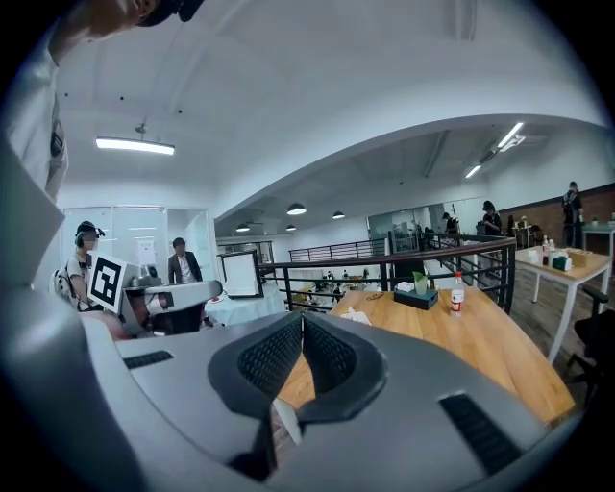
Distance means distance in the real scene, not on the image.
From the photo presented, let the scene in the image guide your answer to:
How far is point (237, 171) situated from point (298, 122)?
5.115 feet

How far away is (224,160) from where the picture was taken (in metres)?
2.931

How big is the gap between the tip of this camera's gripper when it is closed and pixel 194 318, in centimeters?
19.9

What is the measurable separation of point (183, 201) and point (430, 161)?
286.54 inches

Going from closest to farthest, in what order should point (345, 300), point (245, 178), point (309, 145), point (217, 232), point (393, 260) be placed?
1. point (345, 300)
2. point (393, 260)
3. point (309, 145)
4. point (245, 178)
5. point (217, 232)

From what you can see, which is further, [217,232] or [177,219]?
[217,232]

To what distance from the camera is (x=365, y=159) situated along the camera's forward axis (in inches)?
160.67

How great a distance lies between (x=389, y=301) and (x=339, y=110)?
2.052m

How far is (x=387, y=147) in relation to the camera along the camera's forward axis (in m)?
3.404

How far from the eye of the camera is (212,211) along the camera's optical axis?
123.42 inches

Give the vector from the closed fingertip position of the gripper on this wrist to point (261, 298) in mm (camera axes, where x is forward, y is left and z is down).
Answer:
(1244, 427, 501)

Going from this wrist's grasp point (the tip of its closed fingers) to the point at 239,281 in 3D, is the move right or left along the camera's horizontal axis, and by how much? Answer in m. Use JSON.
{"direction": "left", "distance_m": 0.636}

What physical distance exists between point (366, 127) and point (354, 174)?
421.8 cm

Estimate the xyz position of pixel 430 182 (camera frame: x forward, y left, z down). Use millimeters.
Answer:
(4691, -5228, -2519)

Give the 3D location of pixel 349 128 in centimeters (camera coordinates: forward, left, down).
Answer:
(131.8, -47.8, -125.3)

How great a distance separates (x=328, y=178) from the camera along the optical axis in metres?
5.181

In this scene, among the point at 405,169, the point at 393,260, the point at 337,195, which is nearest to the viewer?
the point at 393,260

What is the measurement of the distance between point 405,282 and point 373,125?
1.510 meters

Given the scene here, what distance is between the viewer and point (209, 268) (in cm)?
300.8

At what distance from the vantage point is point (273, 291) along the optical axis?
154.0cm

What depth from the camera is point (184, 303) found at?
0.492 ft

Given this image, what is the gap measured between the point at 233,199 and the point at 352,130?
2416mm

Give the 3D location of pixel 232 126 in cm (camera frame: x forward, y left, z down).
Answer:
(226.2, 147.3, -232.5)

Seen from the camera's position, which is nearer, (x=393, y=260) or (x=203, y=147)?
(x=393, y=260)

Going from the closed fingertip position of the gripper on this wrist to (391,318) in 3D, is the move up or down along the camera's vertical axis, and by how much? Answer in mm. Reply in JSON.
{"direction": "down", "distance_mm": 362}

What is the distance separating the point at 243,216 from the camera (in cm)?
636.8
